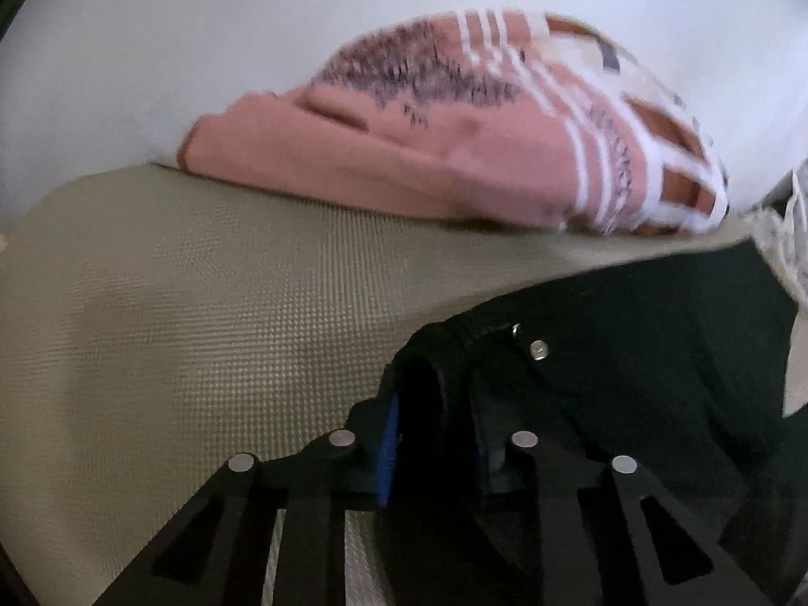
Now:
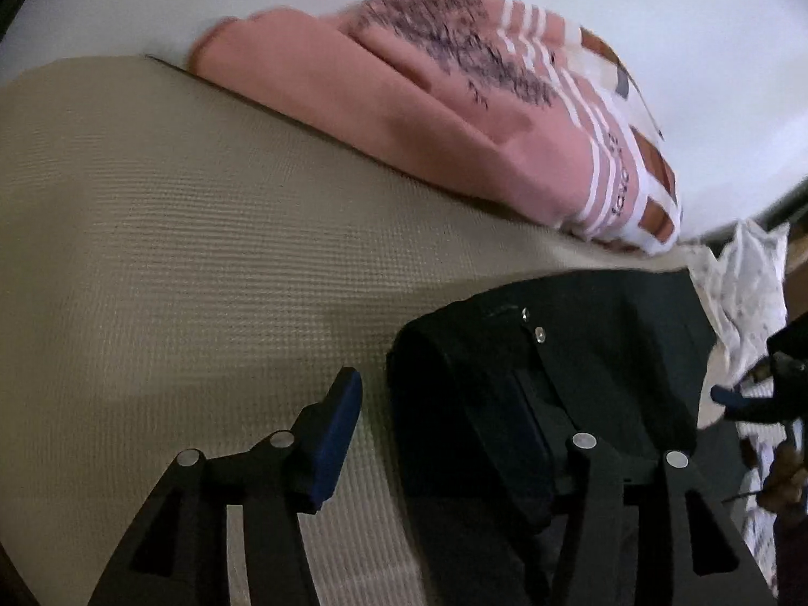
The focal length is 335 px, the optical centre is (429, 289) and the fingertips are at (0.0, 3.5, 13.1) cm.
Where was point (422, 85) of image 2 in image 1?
[360, 126]
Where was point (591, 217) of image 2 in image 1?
[592, 205]
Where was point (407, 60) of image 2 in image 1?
[341, 109]
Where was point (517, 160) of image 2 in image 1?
[474, 168]
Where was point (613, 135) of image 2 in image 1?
[599, 111]
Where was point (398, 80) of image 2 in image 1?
[336, 130]
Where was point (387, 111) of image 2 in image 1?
[333, 161]
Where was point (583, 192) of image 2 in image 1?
[570, 181]
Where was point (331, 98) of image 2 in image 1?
[287, 164]
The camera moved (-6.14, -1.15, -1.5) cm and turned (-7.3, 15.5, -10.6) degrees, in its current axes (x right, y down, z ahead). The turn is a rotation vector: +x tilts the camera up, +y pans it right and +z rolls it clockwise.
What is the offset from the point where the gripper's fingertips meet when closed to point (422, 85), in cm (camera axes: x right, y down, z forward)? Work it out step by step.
Match in image 1: (360, 126)
Lens distortion: noticeable, but triangulation still works here
With the camera's turn undone = (360, 126) rotated by (7.3, -15.5, 10.6) degrees = (290, 30)
Parallax in x = 290 - 422 = -132 px
Pixels from centre = 290 - 429 = -139 px
Depth = (focal length * move right - pixels from centre * move ahead) / parallax = (335 * (-6.14) - (-139) * (-1.5)) / (-132) = (-2056.9 - 208.5) / (-132) = -2265.4 / (-132) = 17.2 cm
Right of the camera ≈ -0.5 cm
Down from the camera ≈ -12.1 cm
Offset = (right, down, depth) - fingertips = (-0.5, -12.1, 17.2) - (0.0, 3.5, 13.1) = (-0.5, -15.6, 4.1) cm
Would the fingertips close on that exact spot? no
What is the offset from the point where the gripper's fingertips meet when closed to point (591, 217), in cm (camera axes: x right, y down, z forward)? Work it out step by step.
Match in image 1: (592, 205)
Lens distortion: noticeable, but triangulation still works here
With the camera's turn undone = (592, 205) rotated by (7.3, -15.5, 10.6) degrees = (510, 190)
Parallax in x = 510 - 591 = -81 px
Pixels from centre = 510 - 429 = 81 px
Depth = (focal length * move right - pixels from centre * move ahead) / parallax = (335 * (-6.14) - 81 * (-1.5)) / (-81) = (-2056.9 - (-121.5)) / (-81) = -1935.4 / (-81) = 23.9 cm
Right of the camera ≈ 12.8 cm
Down from the camera ≈ -5.7 cm
Offset = (right, down, depth) - fingertips = (12.8, -5.7, 23.9) - (0.0, 3.5, 13.1) = (12.8, -9.2, 10.8) cm
Would the fingertips close on that exact spot? no
